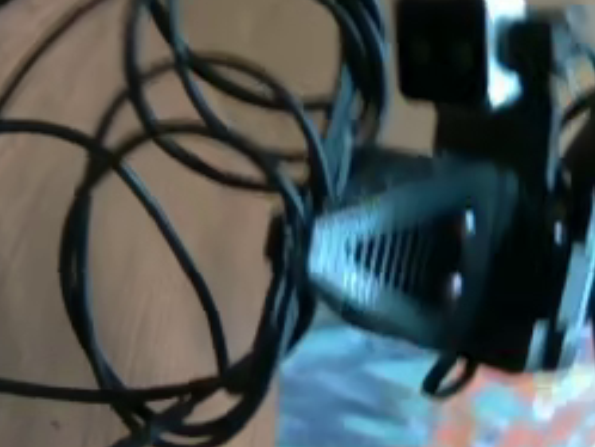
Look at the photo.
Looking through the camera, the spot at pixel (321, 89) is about 835mm away.
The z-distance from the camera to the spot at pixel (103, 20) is 608mm.
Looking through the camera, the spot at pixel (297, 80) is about 828mm away.
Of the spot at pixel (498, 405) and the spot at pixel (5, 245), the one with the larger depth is the spot at pixel (498, 405).
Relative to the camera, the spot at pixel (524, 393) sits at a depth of 1165mm.
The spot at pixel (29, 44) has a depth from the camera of 492mm.
